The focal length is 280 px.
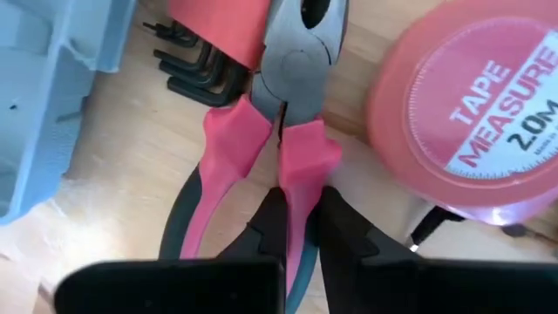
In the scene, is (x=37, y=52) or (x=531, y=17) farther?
(x=37, y=52)

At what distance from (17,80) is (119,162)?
45 mm

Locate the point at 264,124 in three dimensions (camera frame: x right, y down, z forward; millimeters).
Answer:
(-4, -10, 91)

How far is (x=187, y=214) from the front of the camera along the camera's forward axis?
9.7 centimetres

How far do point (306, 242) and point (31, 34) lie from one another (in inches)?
4.59

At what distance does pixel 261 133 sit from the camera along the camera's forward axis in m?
0.092

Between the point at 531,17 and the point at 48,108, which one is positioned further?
the point at 48,108

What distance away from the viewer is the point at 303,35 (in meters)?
0.081

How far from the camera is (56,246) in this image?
0.426ft

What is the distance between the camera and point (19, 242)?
5.22 inches

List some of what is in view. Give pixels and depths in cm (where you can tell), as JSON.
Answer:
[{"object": "pink tape measure", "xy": [471, 114]}, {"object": "pliers", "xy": [305, 166], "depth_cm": 9.2}]

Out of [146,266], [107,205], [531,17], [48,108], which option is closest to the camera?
[146,266]

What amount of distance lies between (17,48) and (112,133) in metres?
0.040

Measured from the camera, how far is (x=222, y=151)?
0.093m

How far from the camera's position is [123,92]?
0.108 metres

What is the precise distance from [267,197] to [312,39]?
5.1cm

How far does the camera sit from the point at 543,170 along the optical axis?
0.243 ft

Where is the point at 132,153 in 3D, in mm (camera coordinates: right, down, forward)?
(-58, -1, 113)
